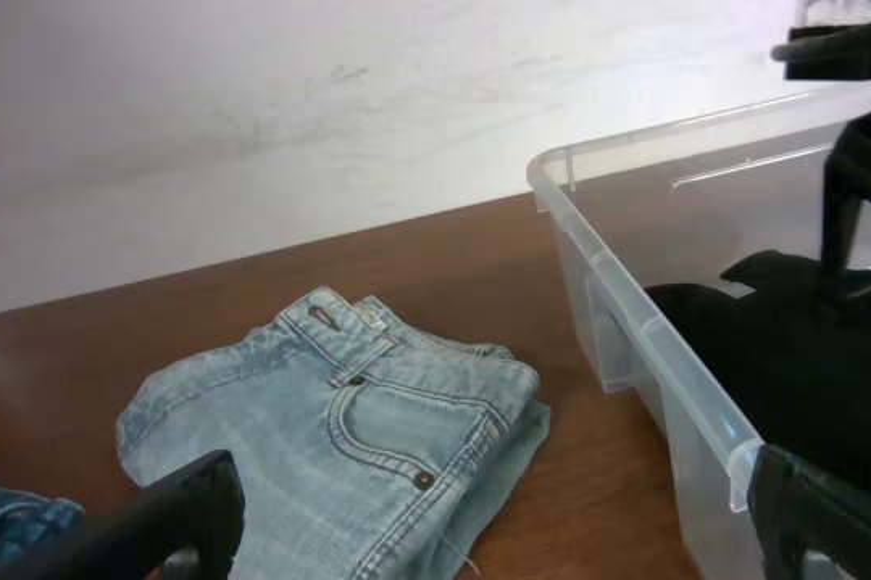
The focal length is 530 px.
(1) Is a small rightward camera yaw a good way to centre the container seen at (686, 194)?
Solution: yes
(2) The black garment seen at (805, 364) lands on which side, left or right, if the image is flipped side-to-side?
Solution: left
